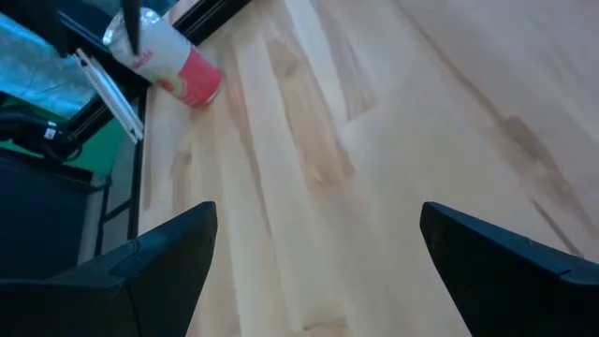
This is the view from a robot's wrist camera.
1. Lateral offset direction of the can at (x=169, y=64) relative to the TCP: left or right?
Left
2. Robot self-check: advance 60 cm in gripper direction; still short of the can at (x=169, y=64)? True or false?
False
